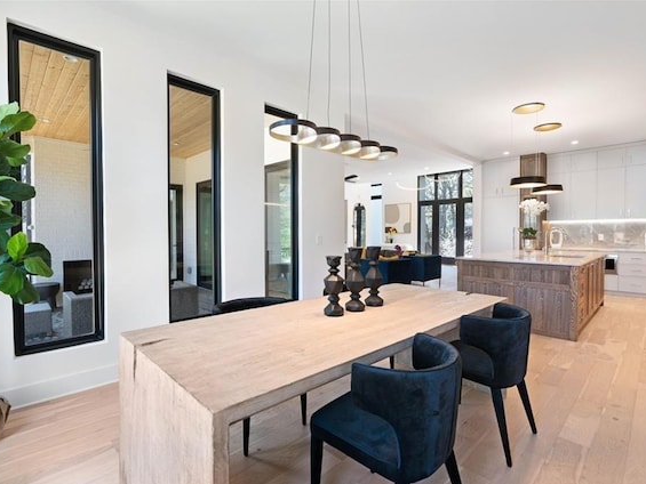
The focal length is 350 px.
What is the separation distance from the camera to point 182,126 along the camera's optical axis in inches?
138

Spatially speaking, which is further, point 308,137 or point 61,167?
point 61,167

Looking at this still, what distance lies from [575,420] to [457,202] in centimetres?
911

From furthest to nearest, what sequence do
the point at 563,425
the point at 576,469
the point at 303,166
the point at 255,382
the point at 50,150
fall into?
the point at 303,166 > the point at 50,150 > the point at 563,425 > the point at 576,469 > the point at 255,382

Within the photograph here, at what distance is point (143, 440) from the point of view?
1346 millimetres

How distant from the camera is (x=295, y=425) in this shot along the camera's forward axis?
2281 mm

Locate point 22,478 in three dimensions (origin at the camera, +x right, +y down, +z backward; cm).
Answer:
(-152, 120, -175)

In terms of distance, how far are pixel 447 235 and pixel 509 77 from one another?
7442mm

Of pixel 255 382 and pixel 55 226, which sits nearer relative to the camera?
pixel 255 382

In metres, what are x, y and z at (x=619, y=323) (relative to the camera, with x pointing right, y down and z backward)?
(3.95, 1.09, -4.81)

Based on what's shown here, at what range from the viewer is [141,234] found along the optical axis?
300 cm

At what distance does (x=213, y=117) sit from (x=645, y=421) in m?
4.27

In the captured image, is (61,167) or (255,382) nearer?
(255,382)

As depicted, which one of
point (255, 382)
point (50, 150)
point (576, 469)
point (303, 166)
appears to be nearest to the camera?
point (255, 382)

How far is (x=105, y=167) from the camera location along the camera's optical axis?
279 cm

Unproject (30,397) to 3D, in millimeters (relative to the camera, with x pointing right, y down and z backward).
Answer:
(-2110, 1124, -2487)

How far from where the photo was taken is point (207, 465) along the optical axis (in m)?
0.98

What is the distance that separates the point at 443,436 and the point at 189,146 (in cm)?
338

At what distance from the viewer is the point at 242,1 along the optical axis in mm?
2761

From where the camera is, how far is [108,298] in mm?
2819

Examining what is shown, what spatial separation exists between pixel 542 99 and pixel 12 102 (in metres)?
5.78

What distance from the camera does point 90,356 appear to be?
2.77 m

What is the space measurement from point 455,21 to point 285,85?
6.41ft
